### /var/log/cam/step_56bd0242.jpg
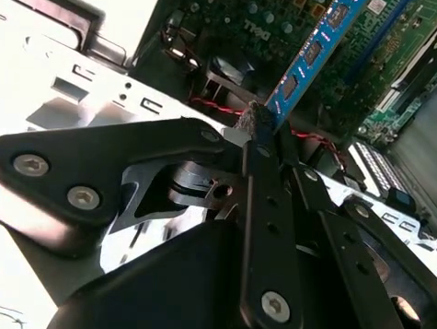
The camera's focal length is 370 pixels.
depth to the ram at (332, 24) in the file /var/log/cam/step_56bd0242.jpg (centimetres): 14.5
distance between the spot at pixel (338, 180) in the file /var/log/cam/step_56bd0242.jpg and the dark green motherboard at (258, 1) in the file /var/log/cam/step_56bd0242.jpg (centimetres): 17.7
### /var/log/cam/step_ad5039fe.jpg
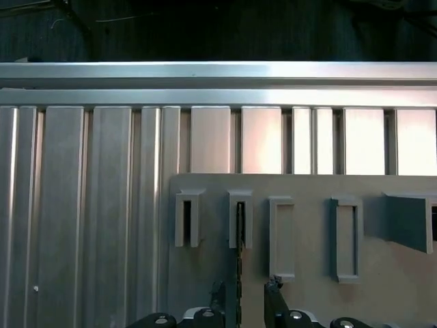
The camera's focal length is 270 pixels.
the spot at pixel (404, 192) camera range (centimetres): 20.1
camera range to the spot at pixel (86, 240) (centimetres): 21.0
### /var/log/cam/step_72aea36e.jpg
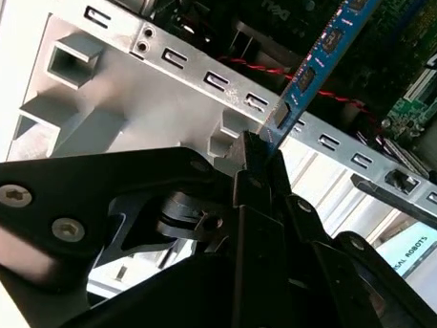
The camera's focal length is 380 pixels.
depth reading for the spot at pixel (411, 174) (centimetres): 20.5
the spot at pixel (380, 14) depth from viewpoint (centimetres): 31.3
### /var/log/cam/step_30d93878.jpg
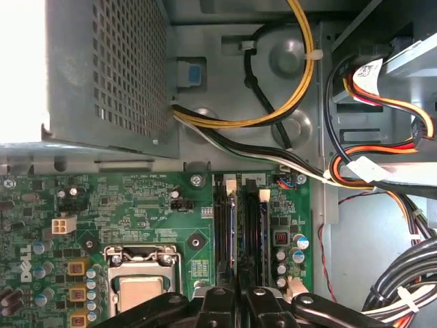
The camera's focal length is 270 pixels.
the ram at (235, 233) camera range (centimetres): 16.1
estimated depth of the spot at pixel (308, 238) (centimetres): 18.6
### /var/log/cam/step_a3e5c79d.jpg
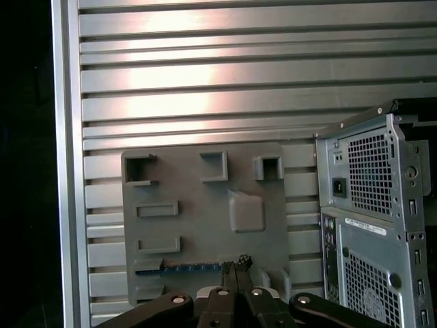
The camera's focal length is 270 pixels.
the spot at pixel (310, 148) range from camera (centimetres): 37.4
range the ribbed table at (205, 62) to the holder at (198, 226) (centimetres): 22.5
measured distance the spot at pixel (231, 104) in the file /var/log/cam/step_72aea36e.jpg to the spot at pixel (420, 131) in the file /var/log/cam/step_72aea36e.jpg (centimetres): 25.4
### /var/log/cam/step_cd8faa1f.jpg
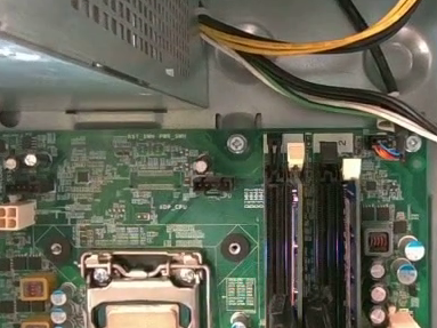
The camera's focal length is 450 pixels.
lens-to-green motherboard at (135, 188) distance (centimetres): 19.5
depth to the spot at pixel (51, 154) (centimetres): 19.8
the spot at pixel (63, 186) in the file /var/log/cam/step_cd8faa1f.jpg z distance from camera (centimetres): 19.9
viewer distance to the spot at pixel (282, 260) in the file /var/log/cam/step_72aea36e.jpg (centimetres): 8.8
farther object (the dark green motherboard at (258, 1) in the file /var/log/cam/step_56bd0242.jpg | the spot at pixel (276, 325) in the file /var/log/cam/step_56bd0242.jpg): dark green motherboard at (258, 1) in the file /var/log/cam/step_56bd0242.jpg
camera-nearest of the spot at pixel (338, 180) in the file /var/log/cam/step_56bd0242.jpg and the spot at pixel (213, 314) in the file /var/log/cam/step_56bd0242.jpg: spot at pixel (213, 314) in the file /var/log/cam/step_56bd0242.jpg
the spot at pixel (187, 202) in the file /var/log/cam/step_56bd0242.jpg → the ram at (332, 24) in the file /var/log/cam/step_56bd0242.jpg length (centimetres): 9.4
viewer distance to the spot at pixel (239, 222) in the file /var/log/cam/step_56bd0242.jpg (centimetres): 9.0
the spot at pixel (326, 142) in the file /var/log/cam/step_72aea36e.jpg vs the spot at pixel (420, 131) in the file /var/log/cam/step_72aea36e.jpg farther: spot at pixel (420, 131) in the file /var/log/cam/step_72aea36e.jpg
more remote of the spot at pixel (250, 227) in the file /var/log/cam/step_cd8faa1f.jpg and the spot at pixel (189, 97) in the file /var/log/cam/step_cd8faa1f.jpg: spot at pixel (250, 227) in the file /var/log/cam/step_cd8faa1f.jpg
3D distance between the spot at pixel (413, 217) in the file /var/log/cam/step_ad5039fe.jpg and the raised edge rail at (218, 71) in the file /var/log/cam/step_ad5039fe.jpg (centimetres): 16.9
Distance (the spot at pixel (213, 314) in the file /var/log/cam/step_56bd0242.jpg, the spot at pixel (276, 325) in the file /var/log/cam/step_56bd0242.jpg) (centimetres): 1.2
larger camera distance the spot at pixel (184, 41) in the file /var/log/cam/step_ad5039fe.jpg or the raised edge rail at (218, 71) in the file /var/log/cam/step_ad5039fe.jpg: spot at pixel (184, 41) in the file /var/log/cam/step_ad5039fe.jpg
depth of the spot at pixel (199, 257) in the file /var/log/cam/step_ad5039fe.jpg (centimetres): 20.3
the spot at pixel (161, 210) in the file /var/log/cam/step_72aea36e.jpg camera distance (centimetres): 11.1
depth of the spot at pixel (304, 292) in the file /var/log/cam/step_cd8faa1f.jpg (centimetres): 17.5
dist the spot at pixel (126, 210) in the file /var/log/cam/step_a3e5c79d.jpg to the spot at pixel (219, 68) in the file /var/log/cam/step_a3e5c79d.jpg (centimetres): 23.1
